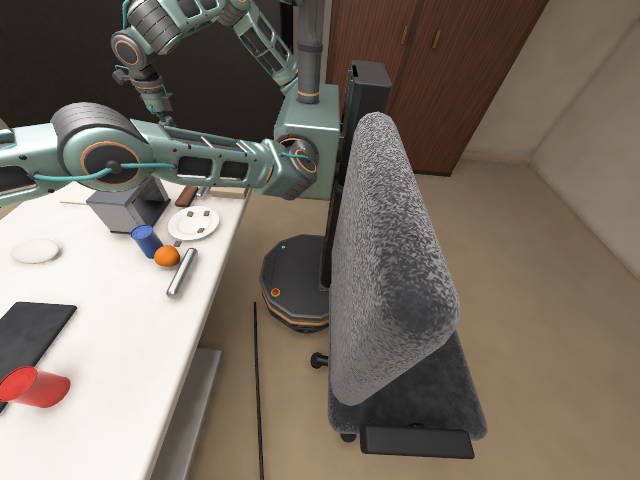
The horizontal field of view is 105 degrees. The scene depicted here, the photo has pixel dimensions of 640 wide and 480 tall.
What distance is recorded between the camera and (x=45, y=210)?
907 millimetres

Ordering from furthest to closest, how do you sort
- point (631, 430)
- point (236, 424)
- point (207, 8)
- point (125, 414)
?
point (631, 430) > point (236, 424) > point (207, 8) > point (125, 414)

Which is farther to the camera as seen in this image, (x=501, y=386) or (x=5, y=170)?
(x=501, y=386)

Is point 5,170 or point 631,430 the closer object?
point 5,170

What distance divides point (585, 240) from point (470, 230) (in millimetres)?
1015

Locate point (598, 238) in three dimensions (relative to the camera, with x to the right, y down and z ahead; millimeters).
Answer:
(2436, -13, 2134)

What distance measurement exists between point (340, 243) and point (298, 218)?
1.43m

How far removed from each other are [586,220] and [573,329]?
1328mm

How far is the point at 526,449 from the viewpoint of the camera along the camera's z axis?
3.719ft

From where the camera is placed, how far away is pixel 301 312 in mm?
1214

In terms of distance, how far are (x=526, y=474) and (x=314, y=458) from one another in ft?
3.08

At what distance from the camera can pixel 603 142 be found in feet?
7.10

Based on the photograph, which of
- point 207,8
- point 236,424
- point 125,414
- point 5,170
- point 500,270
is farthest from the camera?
point 500,270

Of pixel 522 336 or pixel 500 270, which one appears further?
pixel 500 270

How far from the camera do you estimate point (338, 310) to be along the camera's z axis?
0.54 metres

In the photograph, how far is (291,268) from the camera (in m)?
1.38

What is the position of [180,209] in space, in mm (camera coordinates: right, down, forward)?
(-552, -121, 965)

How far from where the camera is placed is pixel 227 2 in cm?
63.4

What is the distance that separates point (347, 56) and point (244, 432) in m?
2.41

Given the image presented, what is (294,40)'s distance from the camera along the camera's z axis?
2184mm

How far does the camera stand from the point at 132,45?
534 mm

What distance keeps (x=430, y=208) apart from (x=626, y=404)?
1.61 meters

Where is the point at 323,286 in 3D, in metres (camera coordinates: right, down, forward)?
(0.019, 0.247, 1.298)
